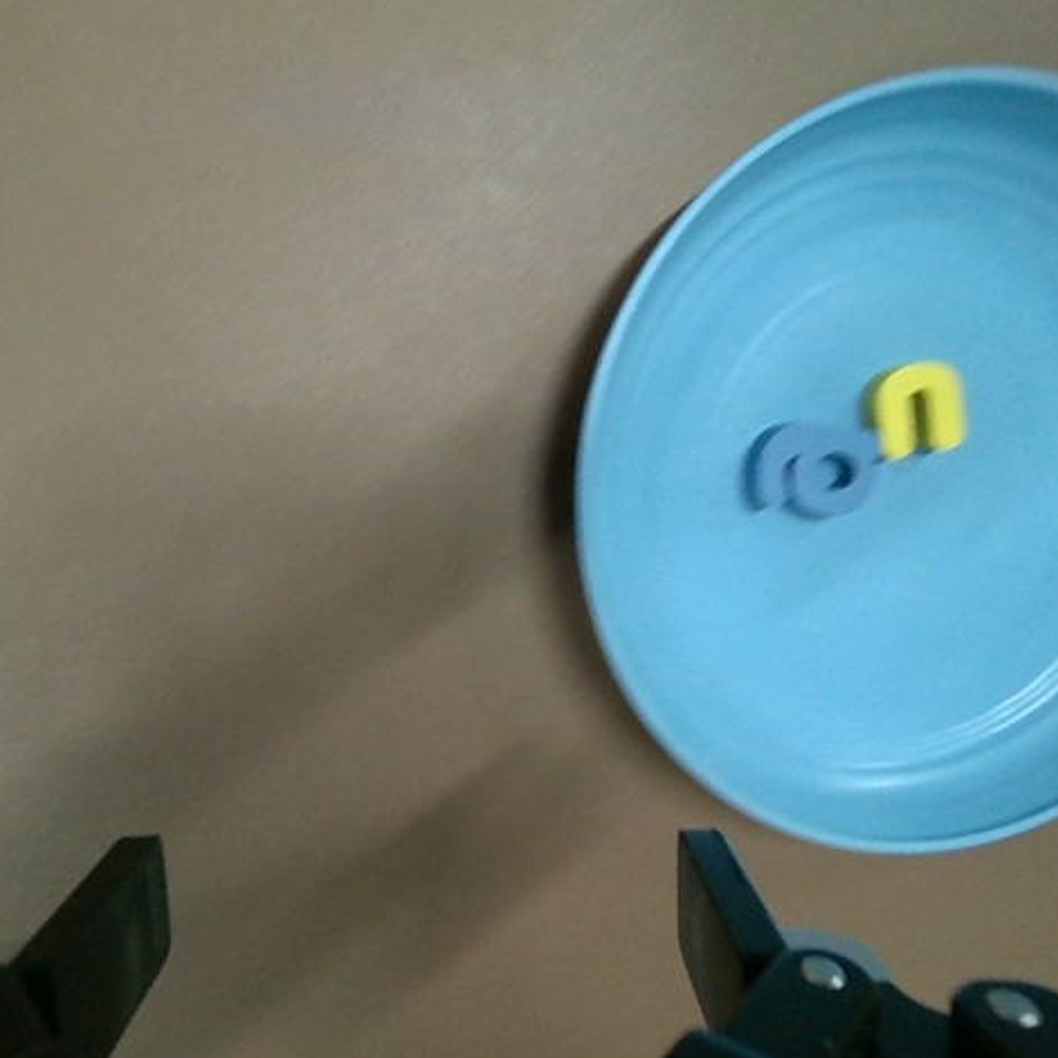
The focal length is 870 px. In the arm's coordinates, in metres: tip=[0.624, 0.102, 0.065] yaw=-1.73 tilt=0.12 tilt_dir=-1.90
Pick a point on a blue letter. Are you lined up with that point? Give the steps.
Blue letter: pixel (809, 470)
Spot straight below the gripper: (407, 717)
Error right in the image: about 0.107 m
Error up in the image: about 0.065 m
Image right, in the arm's axes = (cos(yaw), sin(yaw)) = (cos(-1.73), sin(-1.73)) = (-0.159, -0.987)
Image up, in the arm's axes = (-sin(yaw), cos(yaw)) = (0.987, -0.159)
Move = error right * image right + error up * image up = 0.107 * (-0.159, -0.987) + 0.065 * (0.987, -0.159) = (0.047, -0.116) m
Target = tip + move = (0.624, 0.102) + (0.047, -0.116) = (0.671, -0.014) m
Distance to move = sqrt(0.047^2 + (-0.116)^2) = 0.125 m
Lined up (within 0.02 m)? 0.125 >= 0.02, so no
